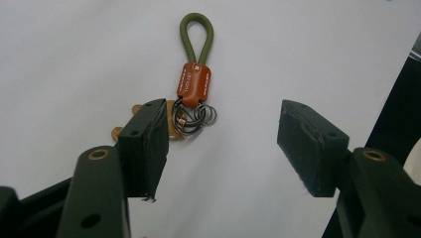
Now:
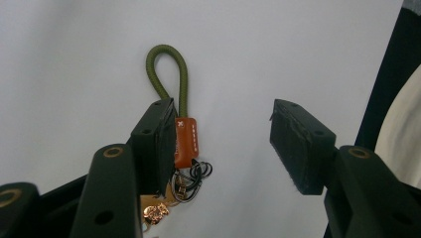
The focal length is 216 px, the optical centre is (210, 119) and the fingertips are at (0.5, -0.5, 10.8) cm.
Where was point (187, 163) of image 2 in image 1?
[194, 101]
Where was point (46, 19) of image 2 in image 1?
out of view
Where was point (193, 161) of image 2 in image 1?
[199, 101]
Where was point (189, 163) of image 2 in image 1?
[195, 101]
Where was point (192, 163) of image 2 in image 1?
[198, 103]
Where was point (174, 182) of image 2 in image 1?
[175, 114]
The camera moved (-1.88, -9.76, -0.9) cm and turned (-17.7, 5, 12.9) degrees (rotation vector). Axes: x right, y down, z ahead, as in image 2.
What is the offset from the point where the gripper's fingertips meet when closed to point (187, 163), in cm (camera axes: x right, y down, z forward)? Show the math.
Match in image 1: (194, 101)
Lens distortion: small
Corrected for the turn = (194, 101) rotated by (17.7, -5, -12.9) degrees = (161, 36)
Disparity in y = 36 - 163 = -127 px
Pixels from centre = 36 - 119 = -83 px
Depth = (focal length * move down - pixels from centre * move ahead) / disparity = (216 * (-9.76) - (-83) * (-0.9)) / (-127) = (-2108.16 - 74.7) / (-127) = -2182.86 / (-127) = 17.2 cm
Right of the camera = (x - centre x) * depth / focal length = (187 - 210) * 17.2 / 216 = -1.8 cm
Down from the camera = (y - centre y) * depth / focal length = (163 - 119) * 17.2 / 216 = 3.5 cm
From the fingertips = (right, down, depth) - fingertips = (-1.8, 3.5, 17.2) - (0.5, -0.5, 10.8) = (-2.3, 4.0, 6.4) cm
Would the fingertips close on that exact spot? no
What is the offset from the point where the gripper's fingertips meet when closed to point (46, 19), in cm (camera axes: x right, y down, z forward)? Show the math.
Match in image 1: out of view, so can't triangulate
Depth by eye: about 17.8 cm
Right of the camera: about -13.7 cm
Down from the camera: about -8.3 cm
From the fingertips = (right, down, depth) - fingertips = (-13.7, -8.3, 17.8) - (0.5, -0.5, 10.8) = (-14.2, -7.8, 7.0) cm
Would the fingertips close on that exact spot? no
